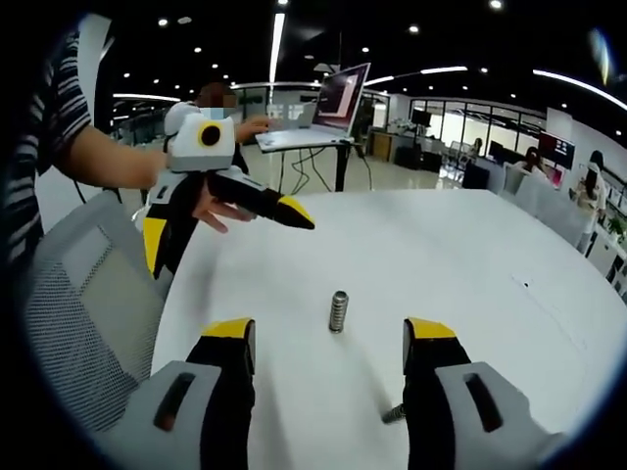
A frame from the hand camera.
| point (216, 70) depth from viewpoint | 3.63 m |
| point (340, 345) depth value | 0.19 m |
| point (351, 203) ↔ point (306, 306) distance | 0.35 m |
| 3D distance between point (216, 70) and point (161, 236) | 6.04 m |
| depth order point (399, 158) vs point (306, 306) - farther | point (399, 158) |
